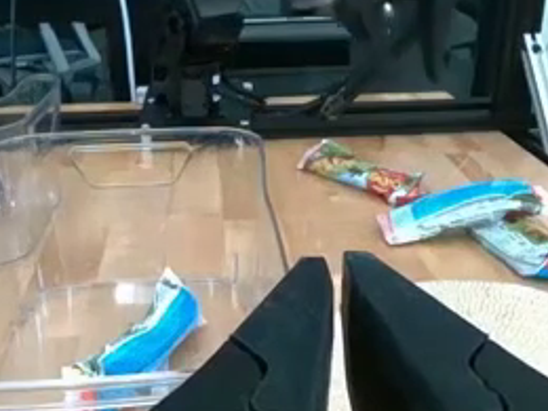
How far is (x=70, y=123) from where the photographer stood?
789 millimetres

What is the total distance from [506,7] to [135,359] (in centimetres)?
58.0

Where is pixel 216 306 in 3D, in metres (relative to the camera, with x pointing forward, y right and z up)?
(0.449, -0.038, -0.065)

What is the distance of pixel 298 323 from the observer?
0.079 meters

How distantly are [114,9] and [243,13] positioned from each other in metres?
0.428

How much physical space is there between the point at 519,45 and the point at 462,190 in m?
0.296

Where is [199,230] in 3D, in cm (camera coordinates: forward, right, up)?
(55.0, -6.1, -2.0)

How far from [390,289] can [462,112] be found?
0.748 m

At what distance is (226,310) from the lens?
0.444 metres

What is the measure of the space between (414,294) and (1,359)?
361 mm

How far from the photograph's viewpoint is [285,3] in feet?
1.644

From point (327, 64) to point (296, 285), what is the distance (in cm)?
102.6

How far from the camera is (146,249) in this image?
0.520 m

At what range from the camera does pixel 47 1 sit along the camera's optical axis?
104.0cm

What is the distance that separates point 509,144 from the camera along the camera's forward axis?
2.470 ft

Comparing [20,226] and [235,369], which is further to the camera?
[20,226]

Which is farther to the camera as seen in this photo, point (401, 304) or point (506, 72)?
point (506, 72)

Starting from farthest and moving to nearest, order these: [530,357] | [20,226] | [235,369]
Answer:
1. [20,226]
2. [530,357]
3. [235,369]

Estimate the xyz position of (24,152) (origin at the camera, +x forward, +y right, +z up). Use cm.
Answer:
(46.4, -17.2, 3.6)

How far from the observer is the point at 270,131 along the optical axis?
76.9 centimetres

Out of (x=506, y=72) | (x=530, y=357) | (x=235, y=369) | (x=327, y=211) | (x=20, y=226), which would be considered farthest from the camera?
(x=506, y=72)

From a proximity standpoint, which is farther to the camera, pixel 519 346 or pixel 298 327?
pixel 519 346

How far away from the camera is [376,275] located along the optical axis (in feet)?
0.315
